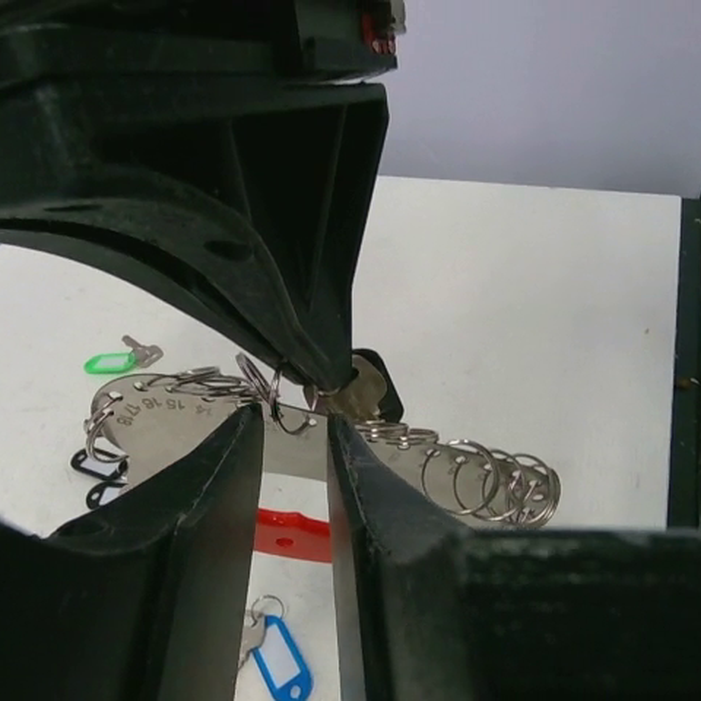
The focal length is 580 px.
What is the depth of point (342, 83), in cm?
11.6
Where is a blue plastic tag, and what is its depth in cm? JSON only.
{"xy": [279, 660], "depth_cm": 29.8}
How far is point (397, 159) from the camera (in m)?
0.68
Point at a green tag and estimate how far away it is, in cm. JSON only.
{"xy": [111, 364], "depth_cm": 48.7}
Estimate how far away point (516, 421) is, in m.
0.38
